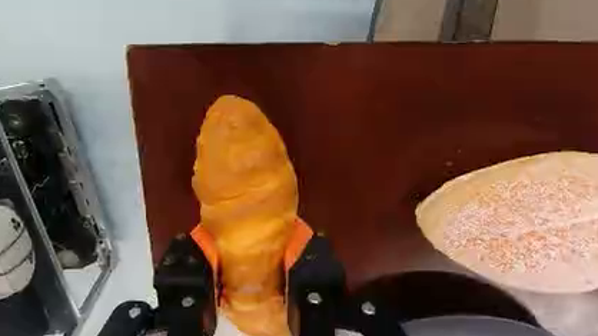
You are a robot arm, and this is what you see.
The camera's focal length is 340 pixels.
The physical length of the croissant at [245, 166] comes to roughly 11.4 cm.
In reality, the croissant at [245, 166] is 4.3 cm wide.
